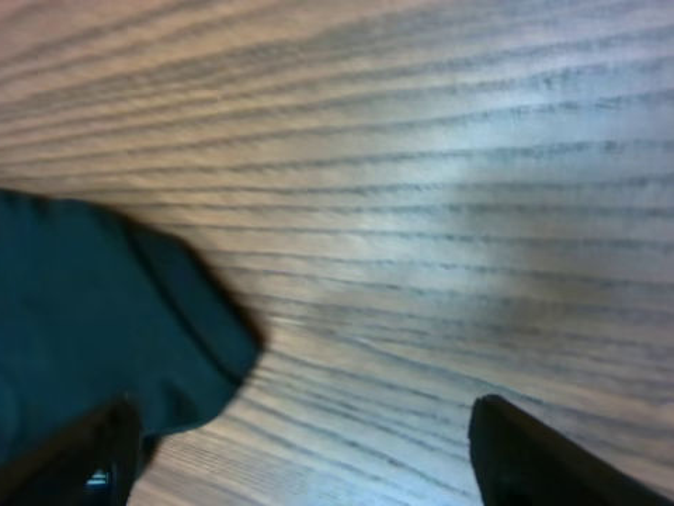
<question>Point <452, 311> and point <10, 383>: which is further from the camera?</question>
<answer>point <10, 383></answer>
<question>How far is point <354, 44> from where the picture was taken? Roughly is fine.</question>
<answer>15 cm</answer>
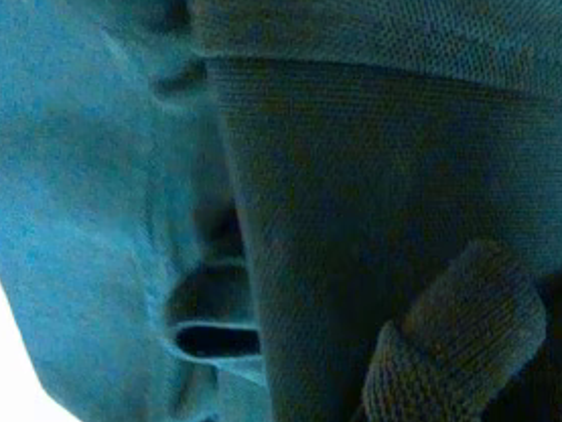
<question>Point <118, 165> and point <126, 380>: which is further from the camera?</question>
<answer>point <126, 380></answer>
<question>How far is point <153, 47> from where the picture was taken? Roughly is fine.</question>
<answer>16 cm</answer>
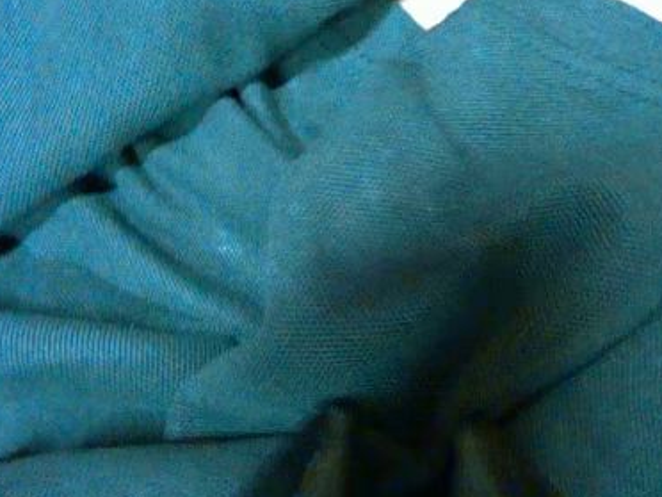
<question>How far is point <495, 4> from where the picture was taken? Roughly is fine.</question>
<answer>11 cm</answer>
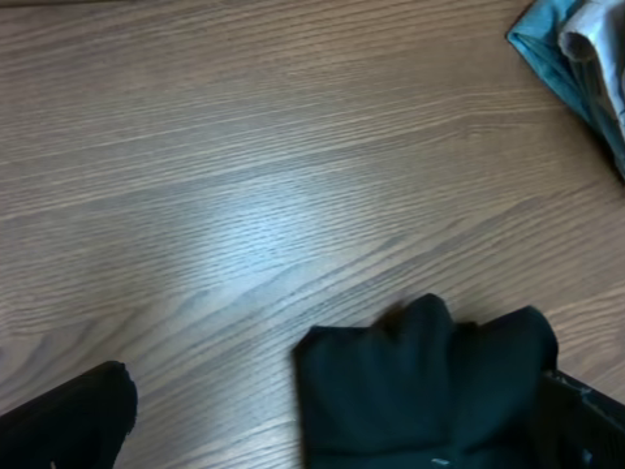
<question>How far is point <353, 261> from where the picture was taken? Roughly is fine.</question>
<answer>39 cm</answer>
